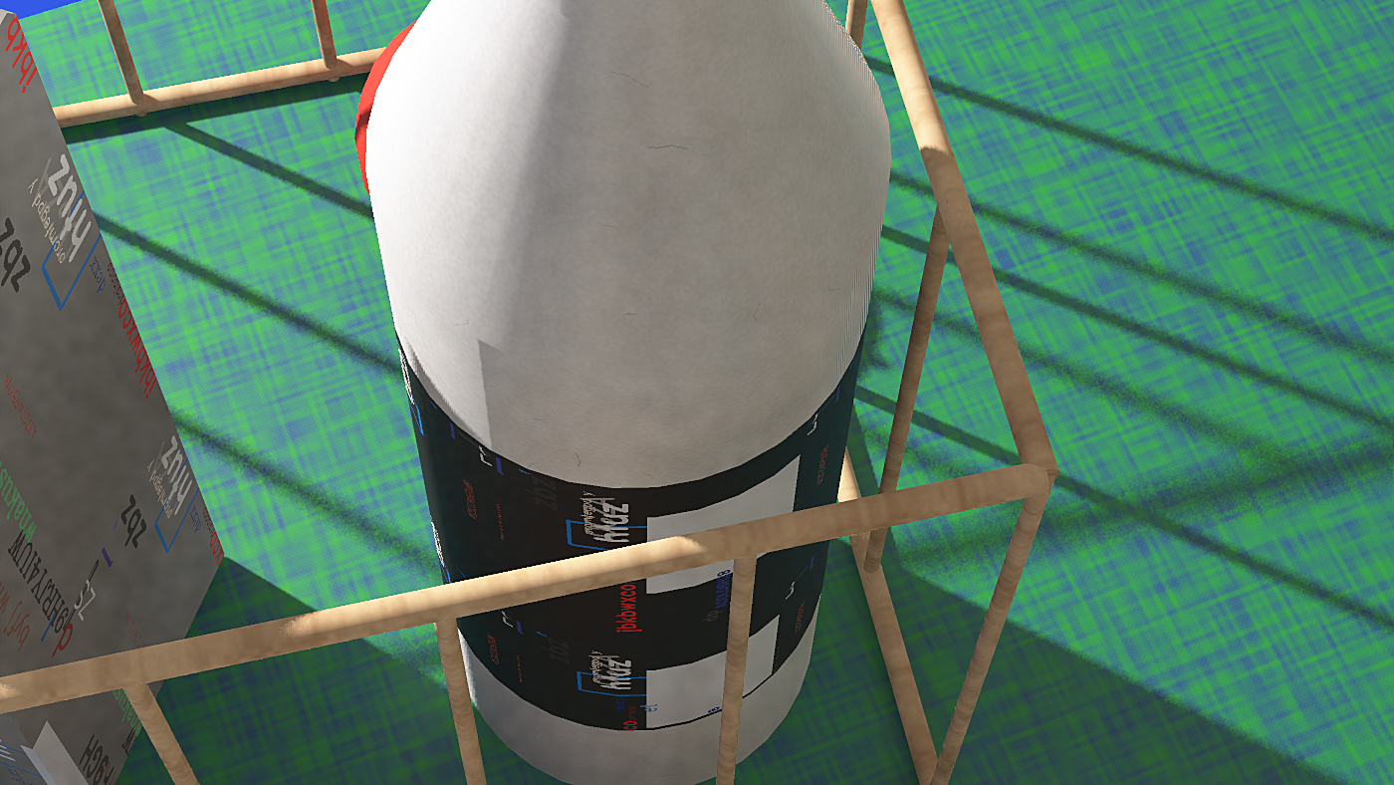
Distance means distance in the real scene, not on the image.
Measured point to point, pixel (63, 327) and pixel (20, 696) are 80 mm apart.
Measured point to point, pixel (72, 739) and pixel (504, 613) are 96 mm apart.
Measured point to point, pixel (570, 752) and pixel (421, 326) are 155 mm apart.
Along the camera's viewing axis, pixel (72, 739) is 468 mm out.
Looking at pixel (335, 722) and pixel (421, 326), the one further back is pixel (335, 722).
